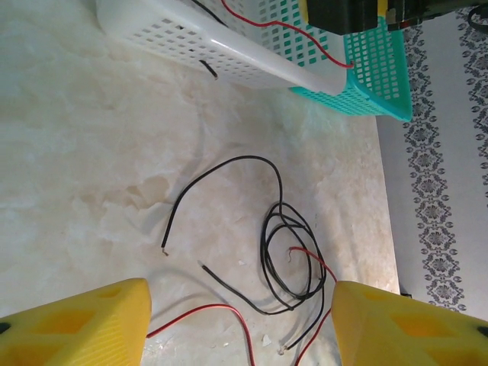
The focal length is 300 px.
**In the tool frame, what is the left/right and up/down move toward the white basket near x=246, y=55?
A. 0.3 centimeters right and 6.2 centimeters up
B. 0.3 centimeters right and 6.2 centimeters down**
A

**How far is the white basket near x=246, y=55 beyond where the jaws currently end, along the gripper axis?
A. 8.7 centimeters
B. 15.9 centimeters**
B

